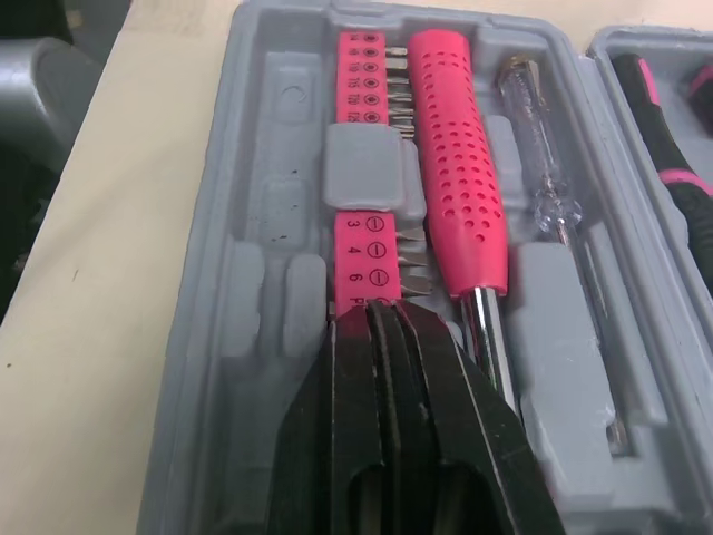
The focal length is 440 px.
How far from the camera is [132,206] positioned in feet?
0.435

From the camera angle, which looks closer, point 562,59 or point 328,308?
point 328,308

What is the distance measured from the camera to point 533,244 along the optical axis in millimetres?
118

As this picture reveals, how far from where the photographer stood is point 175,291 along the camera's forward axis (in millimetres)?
121

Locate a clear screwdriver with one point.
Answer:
(547, 145)

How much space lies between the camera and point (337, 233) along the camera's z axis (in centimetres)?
11.3

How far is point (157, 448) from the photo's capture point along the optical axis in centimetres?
8.5

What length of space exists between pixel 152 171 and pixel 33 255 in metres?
0.042

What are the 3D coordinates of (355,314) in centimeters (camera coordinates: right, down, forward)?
(-0.1, 1.0, 9.1)

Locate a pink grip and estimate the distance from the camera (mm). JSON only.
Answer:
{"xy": [450, 168], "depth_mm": 124}

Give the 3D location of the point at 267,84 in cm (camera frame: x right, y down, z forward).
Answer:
(-3.2, -6.4, 15.2)

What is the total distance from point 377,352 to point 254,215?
70 mm

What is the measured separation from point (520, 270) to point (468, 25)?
0.097 meters

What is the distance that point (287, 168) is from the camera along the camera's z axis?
137mm

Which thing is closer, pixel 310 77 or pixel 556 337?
pixel 556 337

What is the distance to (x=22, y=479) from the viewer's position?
9.7cm

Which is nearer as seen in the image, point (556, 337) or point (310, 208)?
point (556, 337)

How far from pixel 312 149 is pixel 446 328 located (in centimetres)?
8.3

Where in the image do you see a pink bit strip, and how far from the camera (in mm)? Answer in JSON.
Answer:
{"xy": [363, 239], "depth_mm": 113}

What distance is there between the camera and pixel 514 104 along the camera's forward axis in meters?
0.151
